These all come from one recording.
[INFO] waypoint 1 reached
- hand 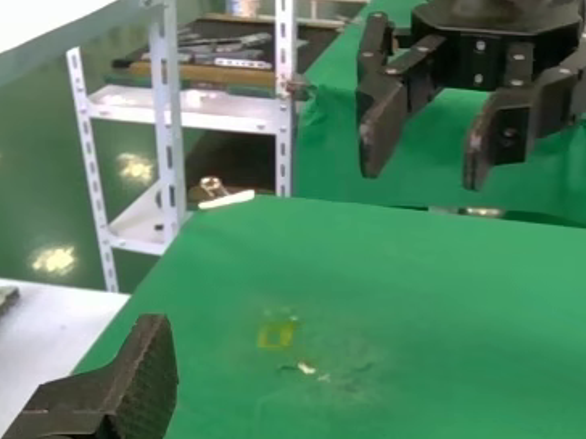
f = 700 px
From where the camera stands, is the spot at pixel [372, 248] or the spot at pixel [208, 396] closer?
spot at pixel [208, 396]
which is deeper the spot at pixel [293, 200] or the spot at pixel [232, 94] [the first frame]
spot at pixel [232, 94]
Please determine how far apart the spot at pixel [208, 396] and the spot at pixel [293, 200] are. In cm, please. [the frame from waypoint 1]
39.2
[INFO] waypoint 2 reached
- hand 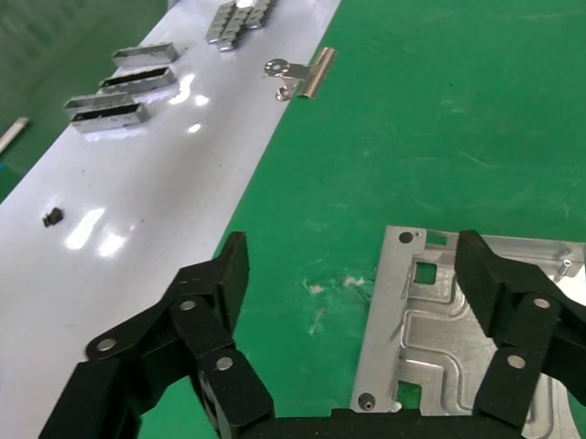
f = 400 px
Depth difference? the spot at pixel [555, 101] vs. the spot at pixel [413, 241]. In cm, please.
5.0
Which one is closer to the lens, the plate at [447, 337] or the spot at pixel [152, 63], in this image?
plate at [447, 337]
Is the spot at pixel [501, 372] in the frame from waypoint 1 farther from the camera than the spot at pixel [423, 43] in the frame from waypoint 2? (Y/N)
Y
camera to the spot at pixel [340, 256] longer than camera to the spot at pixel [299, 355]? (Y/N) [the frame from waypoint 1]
Y
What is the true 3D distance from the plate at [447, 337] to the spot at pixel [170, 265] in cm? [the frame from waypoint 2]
36.8
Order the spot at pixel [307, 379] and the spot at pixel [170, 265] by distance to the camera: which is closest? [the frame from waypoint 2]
spot at pixel [307, 379]
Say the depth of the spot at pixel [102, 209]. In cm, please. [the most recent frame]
58.4
